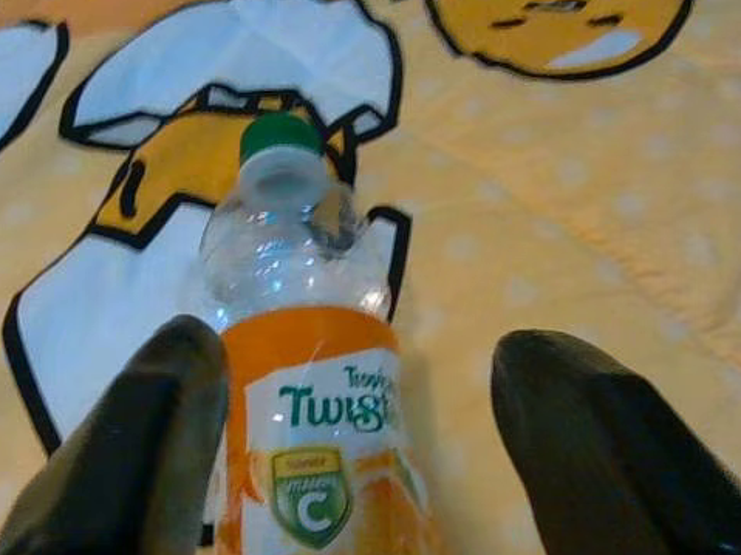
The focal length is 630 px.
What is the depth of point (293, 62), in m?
0.263
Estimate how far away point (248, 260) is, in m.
0.180
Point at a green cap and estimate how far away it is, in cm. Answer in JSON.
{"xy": [274, 129], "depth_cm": 21.9}
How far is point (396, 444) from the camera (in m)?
0.147
